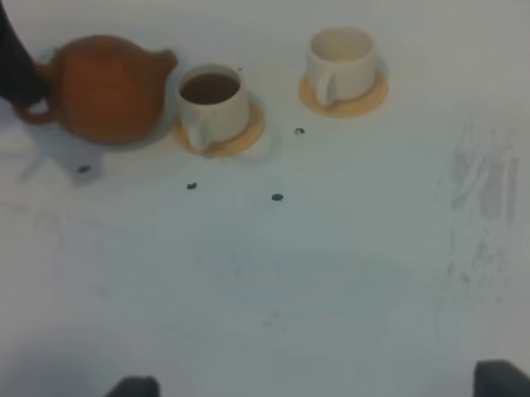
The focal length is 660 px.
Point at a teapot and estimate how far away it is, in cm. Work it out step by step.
Pixel: (103, 86)
Opposite edges: (91, 140), (117, 37)
Apparent size = sqrt((117 - 91)^2 + (140 - 37)^2) = 106 px
Actual size: about 8.0 cm
Depth = focal length * actual size / apparent size = 660 * 8.0 / 106 = 49.8 cm
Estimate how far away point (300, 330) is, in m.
0.407
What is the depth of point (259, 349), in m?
0.401
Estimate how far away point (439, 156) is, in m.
0.499
